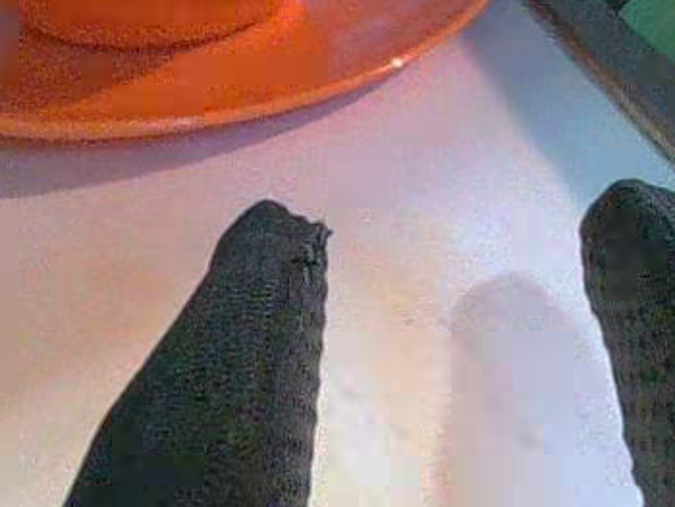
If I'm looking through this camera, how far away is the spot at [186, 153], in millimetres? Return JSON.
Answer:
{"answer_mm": 202}
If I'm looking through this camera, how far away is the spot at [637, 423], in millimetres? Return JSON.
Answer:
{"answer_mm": 85}
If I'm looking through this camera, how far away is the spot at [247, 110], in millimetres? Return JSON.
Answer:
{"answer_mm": 191}
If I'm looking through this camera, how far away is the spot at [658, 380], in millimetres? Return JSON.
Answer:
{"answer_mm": 78}
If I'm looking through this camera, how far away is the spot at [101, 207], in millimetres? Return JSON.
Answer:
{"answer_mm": 186}
